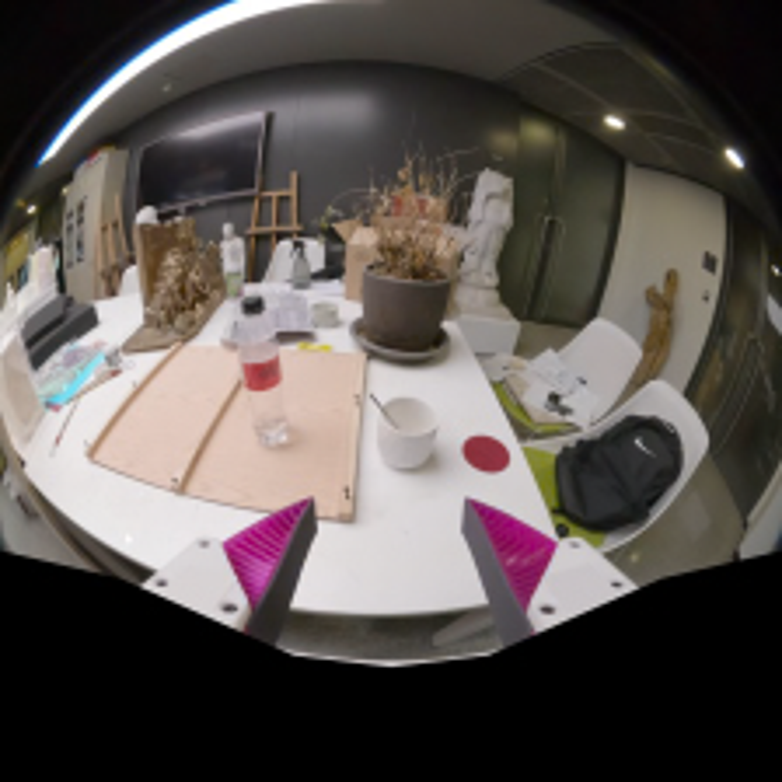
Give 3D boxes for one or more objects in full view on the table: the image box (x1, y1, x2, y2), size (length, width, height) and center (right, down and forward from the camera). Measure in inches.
1. white cup: [377, 398, 436, 471]; [3.8, 3.4, 3.5]; [1.0, 2.8, 18.8] in

